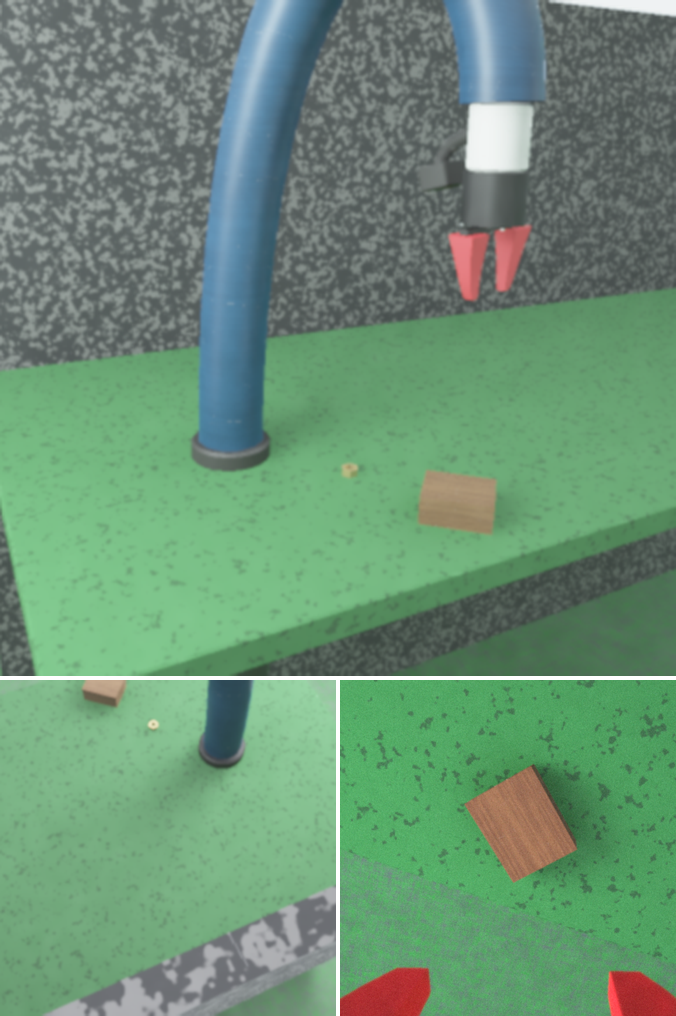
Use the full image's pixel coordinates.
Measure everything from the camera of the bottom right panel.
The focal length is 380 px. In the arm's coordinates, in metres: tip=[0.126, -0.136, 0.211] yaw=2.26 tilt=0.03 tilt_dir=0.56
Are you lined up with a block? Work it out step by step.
Block: pixel (522, 823)
Going straight down, the gripper lands at: (547, 826)
Error right in the image ~ -0.018 m
Error up in the image ~ 0.002 m
Image right, in the arm's axes = (cos(yaw), sin(yaw)) = (cos(2.26), sin(2.26)) = (-0.636, 0.772)
Image up, in the arm's axes = (-sin(yaw), cos(yaw)) = (-0.772, -0.636)
Move = error right * image right + error up * image up = -0.018 * (-0.636, 0.772) + 0.002 * (-0.772, -0.636) = (0.010, -0.015) m
New position = tip + move = (0.126, -0.136) + (0.010, -0.015) = (0.136, -0.151) m
Distance to move = sqrt(0.010**2 + (-0.015)**2) = 0.018 m
Lined up (within 0.02 m)? 0.018 < 0.02, so yes
